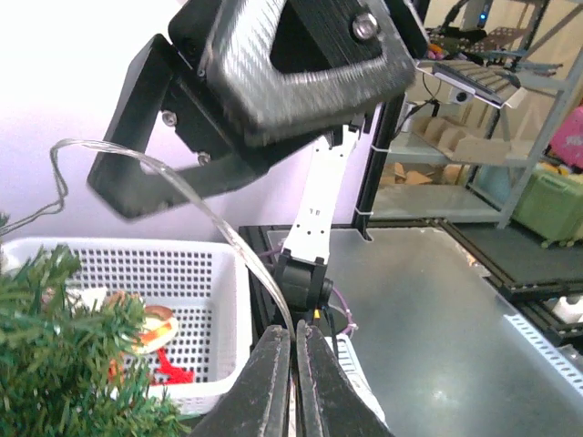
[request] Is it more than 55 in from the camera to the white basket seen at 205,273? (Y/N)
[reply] N
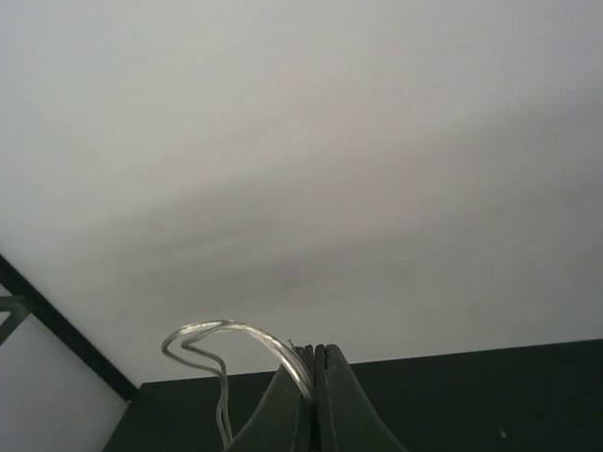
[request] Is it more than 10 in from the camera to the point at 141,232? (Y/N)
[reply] Y
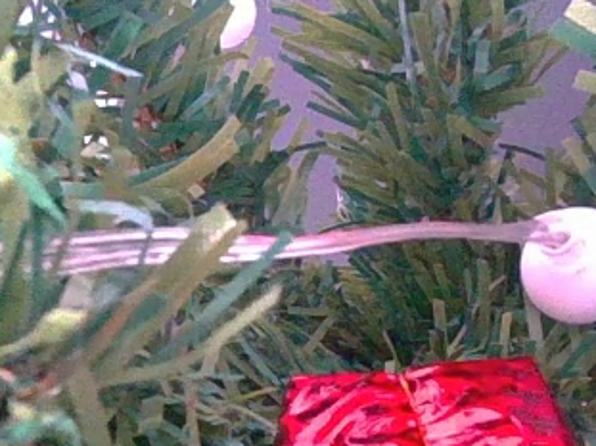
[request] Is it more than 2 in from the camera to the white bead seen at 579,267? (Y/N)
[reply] Y
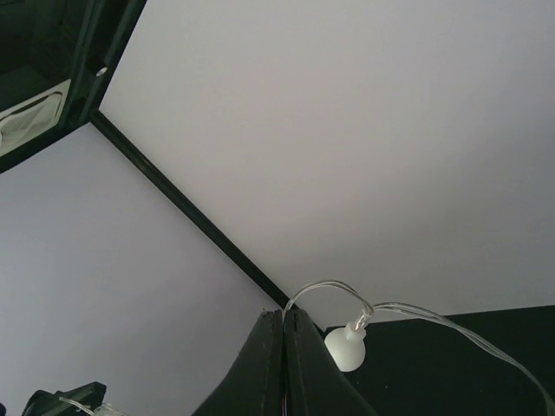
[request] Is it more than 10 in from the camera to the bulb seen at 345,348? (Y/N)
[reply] N
